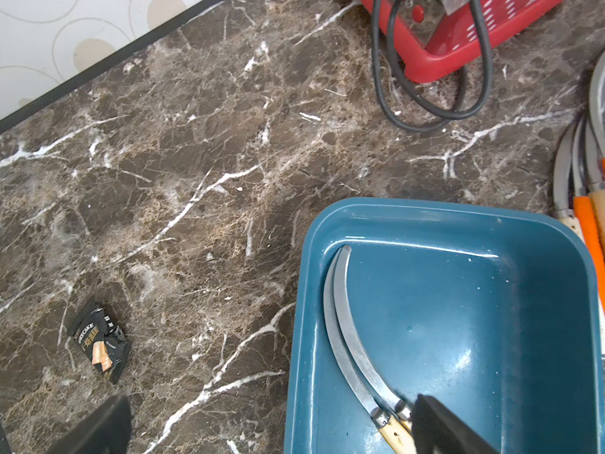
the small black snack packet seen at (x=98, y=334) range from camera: 30.5 centimetres
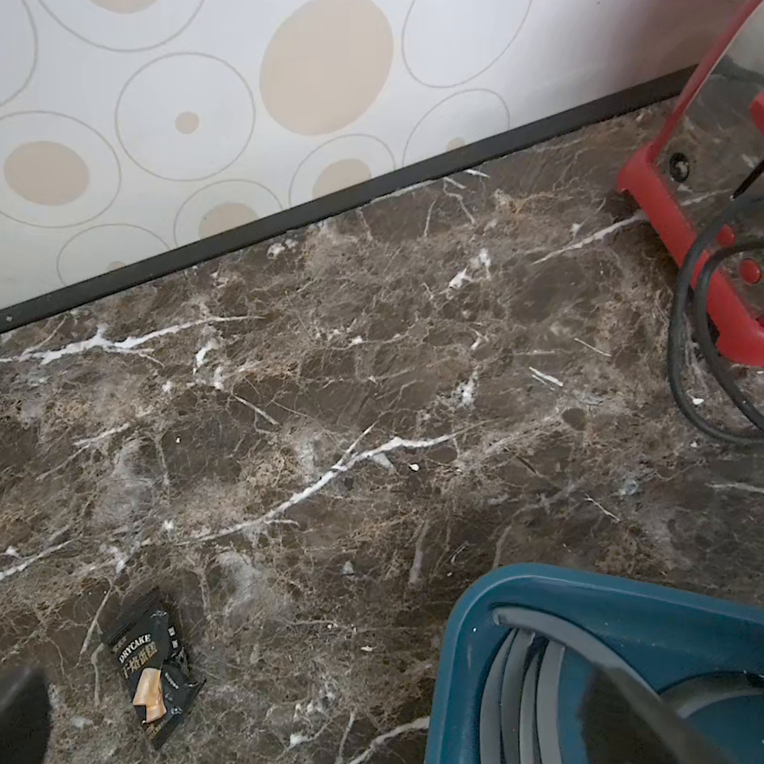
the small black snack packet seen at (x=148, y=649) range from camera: 35.9 centimetres
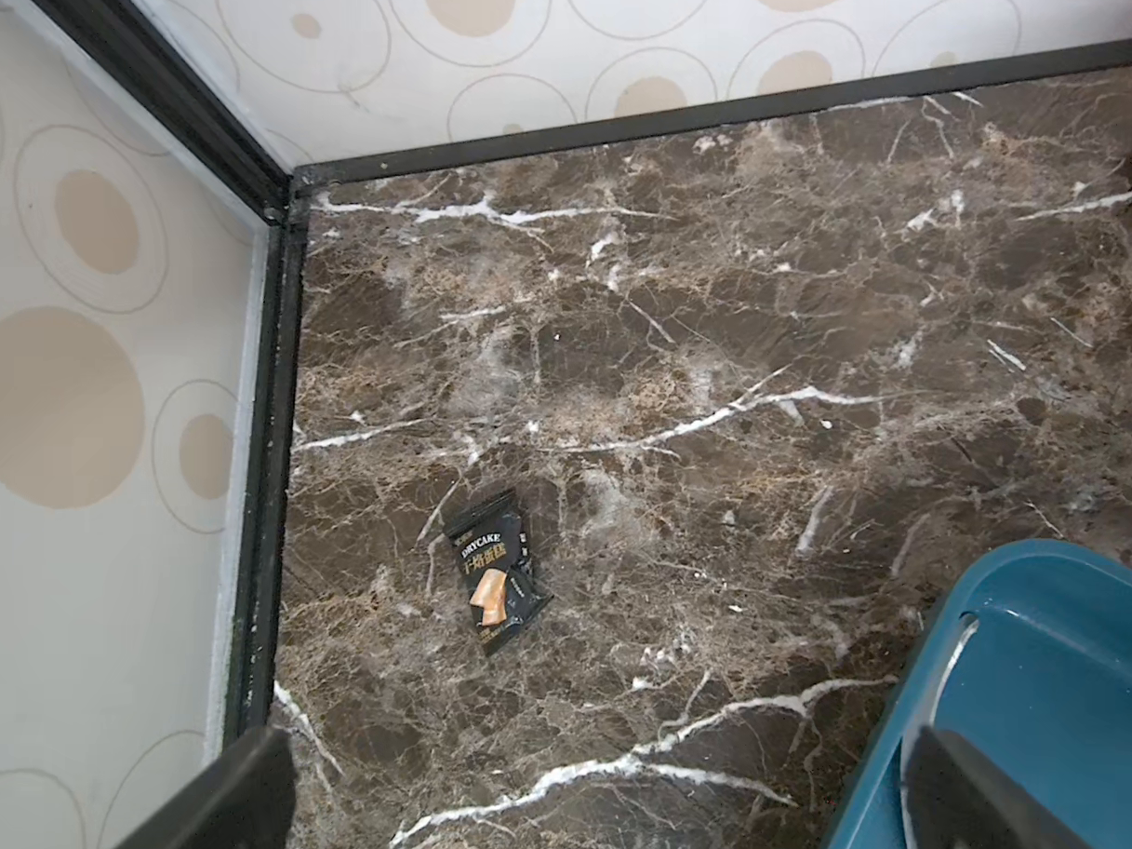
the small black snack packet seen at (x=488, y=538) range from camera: 37.5 centimetres
